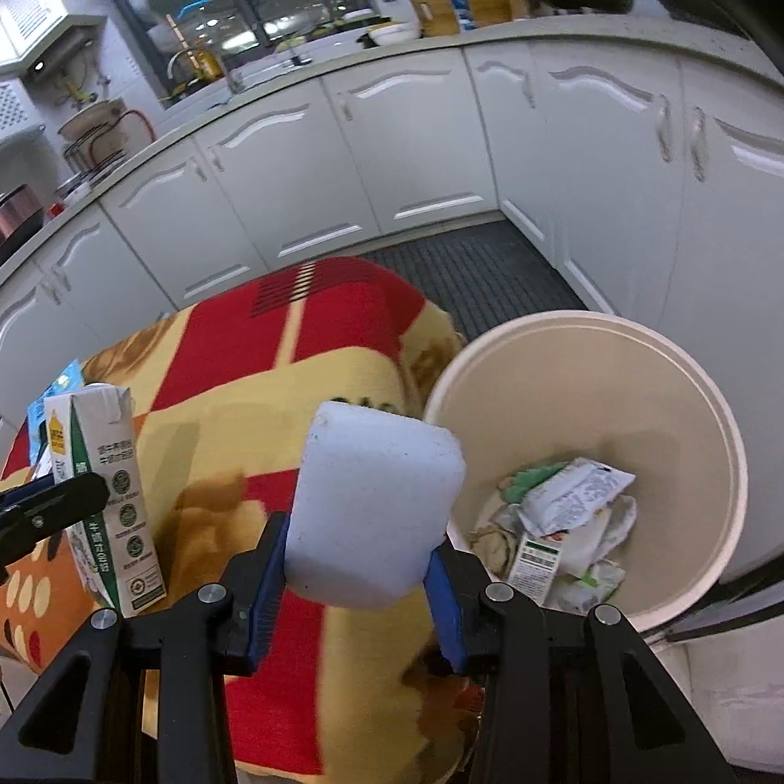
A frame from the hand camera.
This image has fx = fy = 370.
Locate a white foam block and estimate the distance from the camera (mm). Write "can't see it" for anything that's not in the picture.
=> [374, 507], 90mm
